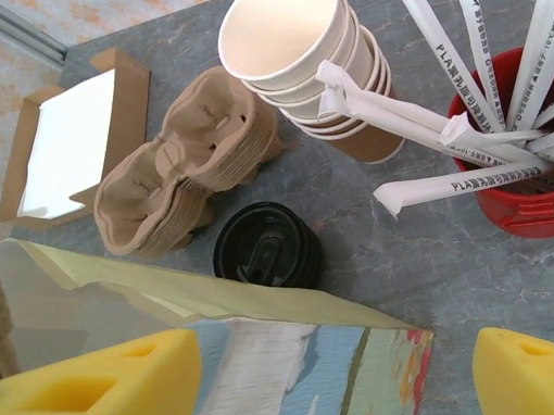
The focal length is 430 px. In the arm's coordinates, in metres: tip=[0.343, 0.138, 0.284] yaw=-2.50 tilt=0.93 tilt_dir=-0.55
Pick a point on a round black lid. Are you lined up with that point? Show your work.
Round black lid: pixel (267, 246)
Where the gripper would land if it went straight down: (496, 353)
Error right in the image ≈ -0.178 m
Error up in the image ≈ 0.092 m
Image right, in the arm's axes = (cos(yaw), sin(yaw)) = (cos(-2.50), sin(-2.50)) = (-0.801, -0.598)
Image up, in the arm's axes = (-sin(yaw), cos(yaw)) = (0.598, -0.801)
Move = error right × image right + error up × image up = -0.178 × (-0.801, -0.598) + 0.092 × (0.598, -0.801) = (0.198, 0.033) m
Goal = tip + move = (0.343, 0.138) + (0.198, 0.033) = (0.541, 0.171) m
Length of the move = √(0.198² + 0.033²) = 0.201 m
Lined up (within 0.02 m)? 0.201 ≥ 0.02, so no
